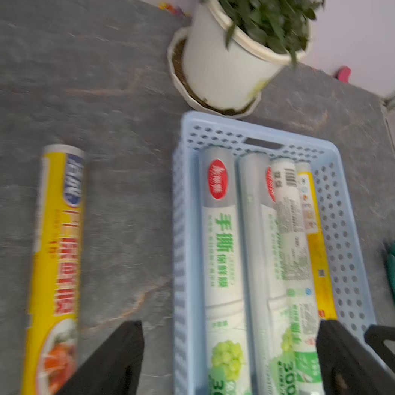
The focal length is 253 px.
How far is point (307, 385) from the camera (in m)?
0.300
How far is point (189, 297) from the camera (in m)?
0.249
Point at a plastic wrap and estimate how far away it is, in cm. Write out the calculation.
Location: (223, 260)
Edge pixels: (204, 284), (242, 282)
Span in pixels = sqrt((242 - 204)^2 + (284 - 282)^2) = 38 px
Real span ≈ 4.6 cm
Depth = focal length * real span / span in pixels = 253 * 4.6 / 38 = 30.6 cm
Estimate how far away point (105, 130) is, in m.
0.332
